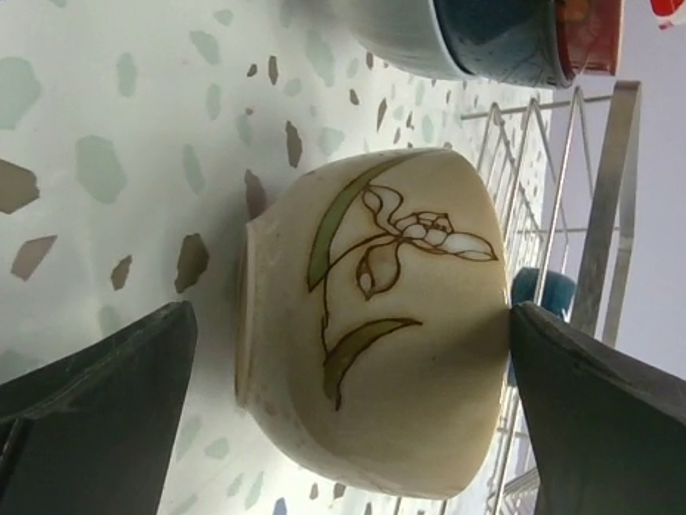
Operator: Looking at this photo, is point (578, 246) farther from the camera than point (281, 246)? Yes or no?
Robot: Yes
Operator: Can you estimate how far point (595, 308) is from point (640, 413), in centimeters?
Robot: 25.0 centimetres
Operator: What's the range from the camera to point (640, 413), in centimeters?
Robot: 8.0 centimetres
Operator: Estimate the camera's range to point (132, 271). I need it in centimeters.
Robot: 17.1 centimetres
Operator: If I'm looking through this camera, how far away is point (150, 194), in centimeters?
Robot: 17.3 centimetres
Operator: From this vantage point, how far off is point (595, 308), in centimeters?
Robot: 31.1 centimetres
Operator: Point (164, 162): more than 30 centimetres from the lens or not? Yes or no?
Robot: No
